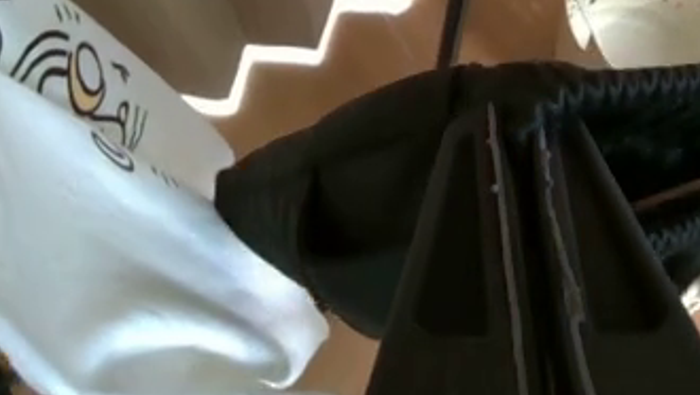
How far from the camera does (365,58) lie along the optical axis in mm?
1393

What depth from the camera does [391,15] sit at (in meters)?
1.42

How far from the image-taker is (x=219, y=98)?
138.6cm

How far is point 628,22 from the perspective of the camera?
4.087 ft
